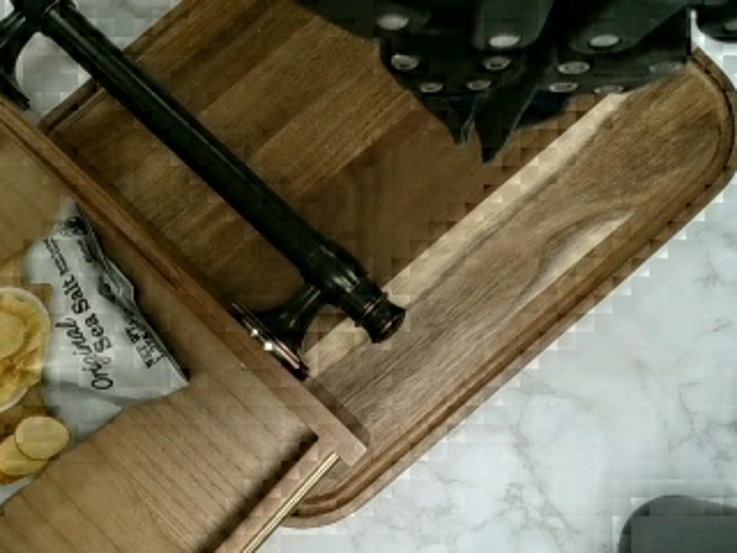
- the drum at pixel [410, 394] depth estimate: not visible
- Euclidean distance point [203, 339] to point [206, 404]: 1.5 inches
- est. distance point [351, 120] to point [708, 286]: 9.6 inches
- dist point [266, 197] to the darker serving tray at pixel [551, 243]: 7.0 inches
